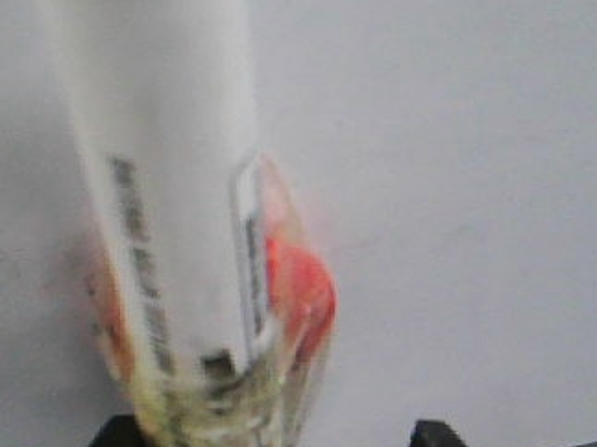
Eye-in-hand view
[request] Which has the larger distance to the camera, point (281, 85) or point (145, 302)? Tell me briefly.
[reply] My answer is point (281, 85).
[request] Can you tell how far point (274, 176) is from the camera? Tell me briefly.
[reply] Close to 4.5 inches.
[request] How much farther than point (570, 331) is point (535, 440) from the camera? Tell me briefly.
[reply] My estimate is 1.0 inches.
[request] Point (570, 331) from point (145, 302), distance? Tell me briefly.
[reply] roughly 3.8 inches
